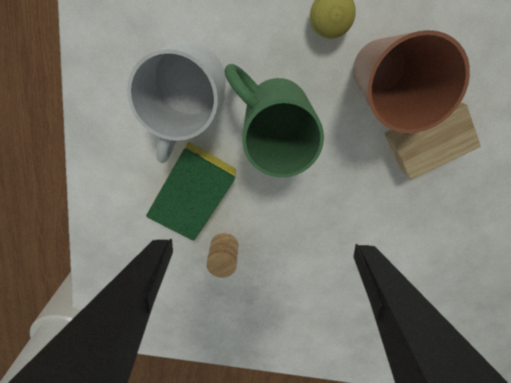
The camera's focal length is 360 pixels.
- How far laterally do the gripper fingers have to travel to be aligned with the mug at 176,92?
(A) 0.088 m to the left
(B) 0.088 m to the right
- A
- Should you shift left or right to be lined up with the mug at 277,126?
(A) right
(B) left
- A
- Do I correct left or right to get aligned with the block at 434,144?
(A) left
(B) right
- B
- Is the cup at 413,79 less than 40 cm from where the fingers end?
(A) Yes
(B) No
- A
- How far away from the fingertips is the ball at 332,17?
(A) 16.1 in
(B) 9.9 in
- B
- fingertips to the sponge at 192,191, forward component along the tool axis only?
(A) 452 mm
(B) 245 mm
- B
